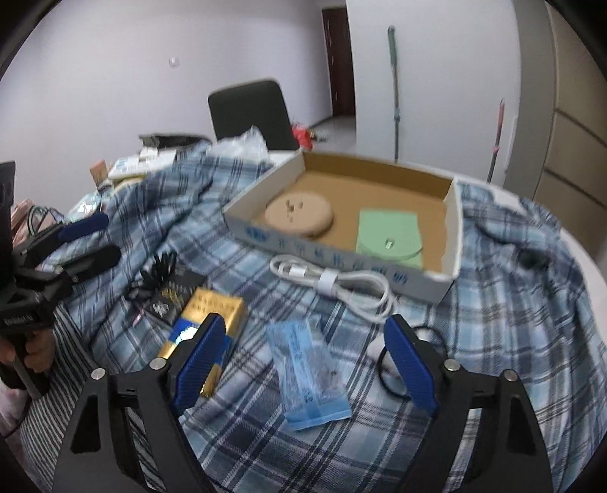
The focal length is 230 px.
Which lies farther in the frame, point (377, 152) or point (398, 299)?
point (377, 152)

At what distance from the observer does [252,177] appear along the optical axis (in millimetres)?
346

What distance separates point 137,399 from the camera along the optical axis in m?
0.051

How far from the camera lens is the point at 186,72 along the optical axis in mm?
1240

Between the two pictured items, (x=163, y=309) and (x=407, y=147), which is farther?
(x=407, y=147)

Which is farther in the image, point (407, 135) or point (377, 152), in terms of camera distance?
point (377, 152)

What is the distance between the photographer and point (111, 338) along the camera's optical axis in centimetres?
17.9

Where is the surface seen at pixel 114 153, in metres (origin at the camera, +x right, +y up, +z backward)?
(-1.228, 0.655, -1.040)

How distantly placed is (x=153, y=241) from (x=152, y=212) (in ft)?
0.296

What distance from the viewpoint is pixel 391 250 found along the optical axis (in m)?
0.223

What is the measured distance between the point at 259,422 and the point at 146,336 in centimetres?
14.1

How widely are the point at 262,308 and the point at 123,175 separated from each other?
1.532 feet

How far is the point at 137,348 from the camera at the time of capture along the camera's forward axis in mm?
175

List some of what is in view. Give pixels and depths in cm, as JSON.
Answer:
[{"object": "blue packet", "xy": [307, 374], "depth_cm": 12.5}]

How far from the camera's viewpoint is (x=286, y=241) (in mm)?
220

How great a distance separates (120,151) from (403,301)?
1.725m

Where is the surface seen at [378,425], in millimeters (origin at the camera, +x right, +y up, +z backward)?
(51, -116, -119)

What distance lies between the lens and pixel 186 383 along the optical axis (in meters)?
0.064
